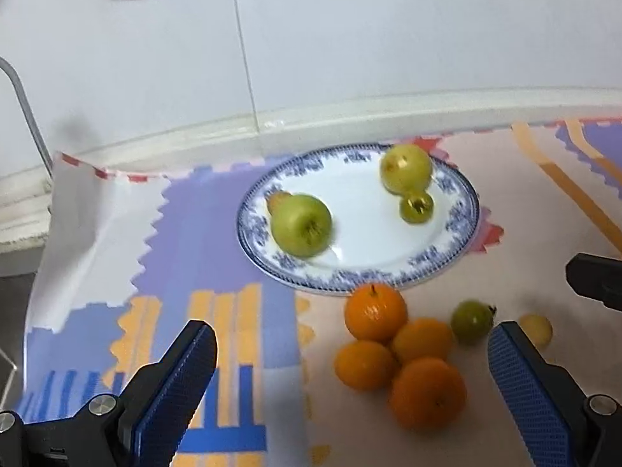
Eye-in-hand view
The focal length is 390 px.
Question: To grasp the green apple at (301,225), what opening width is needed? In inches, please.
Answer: 2.0 inches

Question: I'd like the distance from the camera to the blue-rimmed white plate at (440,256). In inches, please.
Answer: 11.5 inches

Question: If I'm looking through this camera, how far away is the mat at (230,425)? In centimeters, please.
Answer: 20.4 centimeters

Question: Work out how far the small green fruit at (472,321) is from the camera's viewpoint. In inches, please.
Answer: 9.1 inches

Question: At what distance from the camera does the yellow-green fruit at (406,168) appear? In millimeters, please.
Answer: 350 millimeters

